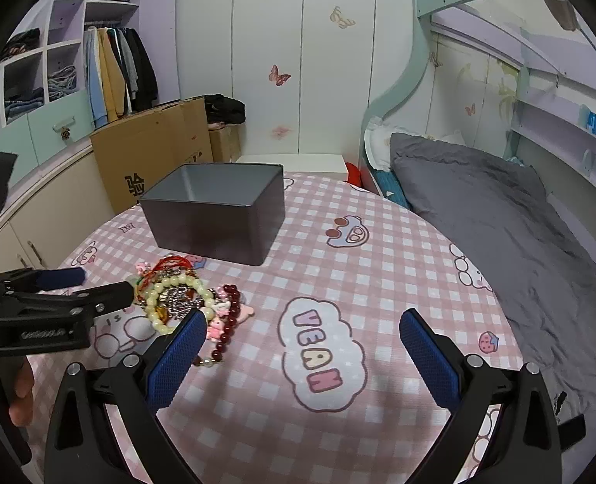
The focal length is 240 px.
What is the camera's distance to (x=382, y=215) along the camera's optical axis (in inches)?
11.80

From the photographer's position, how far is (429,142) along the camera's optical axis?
1021mm

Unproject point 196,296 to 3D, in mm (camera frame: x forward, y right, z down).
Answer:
(192, -88, 47)

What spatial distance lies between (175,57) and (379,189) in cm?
136.9

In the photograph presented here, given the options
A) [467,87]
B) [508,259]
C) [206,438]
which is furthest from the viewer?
[467,87]

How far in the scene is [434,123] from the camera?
117.3 cm

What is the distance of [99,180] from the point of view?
764 mm

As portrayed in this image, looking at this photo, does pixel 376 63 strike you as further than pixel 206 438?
Yes

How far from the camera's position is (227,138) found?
113.2 centimetres

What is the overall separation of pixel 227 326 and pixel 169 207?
127 mm

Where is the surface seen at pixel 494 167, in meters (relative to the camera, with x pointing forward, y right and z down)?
(0.907, 1.039, -0.397)

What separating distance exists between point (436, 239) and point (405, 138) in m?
1.006

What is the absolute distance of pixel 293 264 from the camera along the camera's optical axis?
9.14 inches

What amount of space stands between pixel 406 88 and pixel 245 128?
0.974 m

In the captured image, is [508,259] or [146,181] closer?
[508,259]

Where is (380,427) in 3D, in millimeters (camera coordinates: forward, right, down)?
(113, 52, 118)

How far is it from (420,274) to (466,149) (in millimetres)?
1192

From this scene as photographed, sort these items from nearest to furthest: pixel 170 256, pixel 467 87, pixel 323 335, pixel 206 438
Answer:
pixel 206 438 → pixel 323 335 → pixel 170 256 → pixel 467 87

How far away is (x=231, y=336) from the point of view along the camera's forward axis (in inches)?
6.70

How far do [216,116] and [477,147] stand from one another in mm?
1624

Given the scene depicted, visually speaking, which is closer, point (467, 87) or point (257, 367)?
point (257, 367)

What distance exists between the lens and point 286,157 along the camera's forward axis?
1.351 meters

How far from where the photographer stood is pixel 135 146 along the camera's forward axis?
2.211ft
